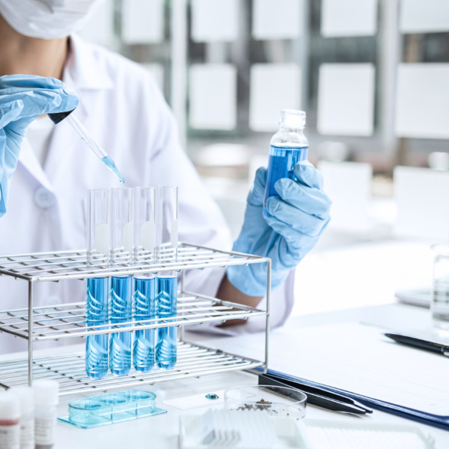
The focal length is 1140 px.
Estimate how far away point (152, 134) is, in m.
1.309
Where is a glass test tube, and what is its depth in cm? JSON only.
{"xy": [98, 283], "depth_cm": 92.2}
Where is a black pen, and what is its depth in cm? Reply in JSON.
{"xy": [317, 395], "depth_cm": 92.1}
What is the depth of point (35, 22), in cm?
116.2
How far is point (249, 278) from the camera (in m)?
1.111
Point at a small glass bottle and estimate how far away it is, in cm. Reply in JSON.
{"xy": [285, 149], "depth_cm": 99.2}
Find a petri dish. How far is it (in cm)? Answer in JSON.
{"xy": [267, 401], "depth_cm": 88.7}
